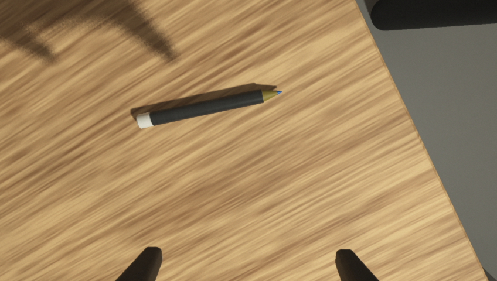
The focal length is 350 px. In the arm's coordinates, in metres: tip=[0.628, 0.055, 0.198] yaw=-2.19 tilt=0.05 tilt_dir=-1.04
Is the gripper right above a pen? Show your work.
Pen: at (204, 108)
Where the gripper would land: (246, 155)
Offset right in the image ≈ -0.025 m
Offset up in the image ≈ 0.034 m
Image right, in the arm's axes = (cos(yaw), sin(yaw)) = (cos(-2.19), sin(-2.19)) = (-0.580, -0.814)
Image up, in the arm's axes = (-sin(yaw), cos(yaw)) = (0.814, -0.580)
Move = offset right × image right + offset up × image up = -0.025 × (-0.580, -0.814) + 0.034 × (0.814, -0.580) = (0.042, 0.001) m
New position = tip + move = (0.628, 0.055) + (0.042, 0.001) = (0.670, 0.056) m
Distance to move = √(0.042² + 0.001²) = 0.042 m
Lined up (within 0.02 m)? 0.042 ≥ 0.02, so no
